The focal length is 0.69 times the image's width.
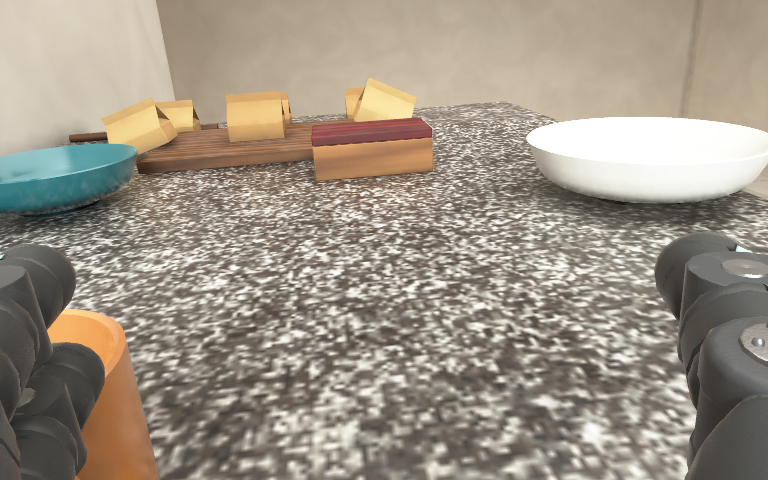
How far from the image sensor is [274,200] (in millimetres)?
693

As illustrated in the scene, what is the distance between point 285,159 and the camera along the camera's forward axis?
881 millimetres

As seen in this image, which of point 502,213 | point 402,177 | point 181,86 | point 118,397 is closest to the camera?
point 118,397

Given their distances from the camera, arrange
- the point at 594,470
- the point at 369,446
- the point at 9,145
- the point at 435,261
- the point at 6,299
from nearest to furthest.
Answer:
1. the point at 6,299
2. the point at 594,470
3. the point at 369,446
4. the point at 435,261
5. the point at 9,145

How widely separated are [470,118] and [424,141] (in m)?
0.466

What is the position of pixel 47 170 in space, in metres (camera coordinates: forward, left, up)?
(0.791, 0.495, 0.102)

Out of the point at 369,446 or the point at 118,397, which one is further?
the point at 369,446

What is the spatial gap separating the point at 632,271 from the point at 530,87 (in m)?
5.320

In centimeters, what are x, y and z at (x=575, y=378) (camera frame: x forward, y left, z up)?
(31.9, -11.3, -8.2)

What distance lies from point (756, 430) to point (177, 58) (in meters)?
5.496

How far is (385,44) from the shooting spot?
200.05 inches

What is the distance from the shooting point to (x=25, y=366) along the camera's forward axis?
104 millimetres

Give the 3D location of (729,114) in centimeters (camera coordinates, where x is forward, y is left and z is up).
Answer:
(499.2, -320.4, 116.4)

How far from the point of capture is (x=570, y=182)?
1.894ft

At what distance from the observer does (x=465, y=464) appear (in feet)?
0.858

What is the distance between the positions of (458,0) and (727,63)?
100.13 inches

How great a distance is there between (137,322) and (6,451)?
36.9 centimetres

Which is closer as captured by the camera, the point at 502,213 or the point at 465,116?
the point at 502,213

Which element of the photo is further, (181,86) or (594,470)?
(181,86)

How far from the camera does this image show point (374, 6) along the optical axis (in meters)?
4.951

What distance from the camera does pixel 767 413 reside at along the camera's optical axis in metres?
0.075

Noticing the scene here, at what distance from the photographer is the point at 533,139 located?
0.671 meters

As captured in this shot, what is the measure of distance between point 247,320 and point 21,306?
293 mm
